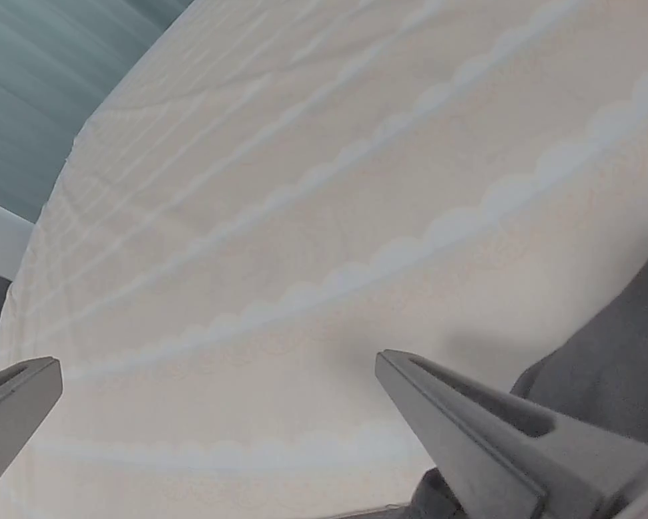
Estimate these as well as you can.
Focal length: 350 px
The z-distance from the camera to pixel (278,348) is 19 cm.
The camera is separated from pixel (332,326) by 18 cm.
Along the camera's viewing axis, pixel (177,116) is 42 cm out.
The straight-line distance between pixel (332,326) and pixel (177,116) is 38 cm.
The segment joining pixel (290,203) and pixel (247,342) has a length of 9 cm.
